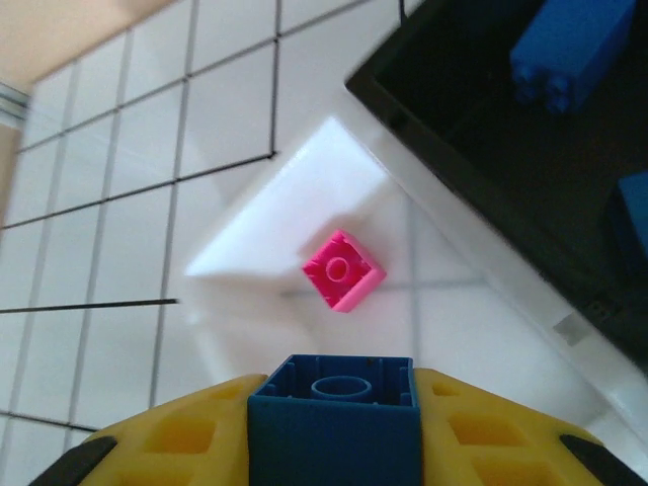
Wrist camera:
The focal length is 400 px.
At what distance from the camera does the black tray at x=456, y=132 appear? Report lengths in inches. Return JSON. -> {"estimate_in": 8.4}
Looking at this photo, what's the depth of pixel x=412, y=27? Report lengths in inches. Return JSON. -> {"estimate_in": 6.1}
Which one's nearer, the blue brick at x=335, y=404 or pixel x=518, y=55? Return JSON. -> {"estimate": "blue brick at x=335, y=404"}
the depth at pixel x=108, y=310? Report lengths in inches. Return JSON. -> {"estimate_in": 13.4}
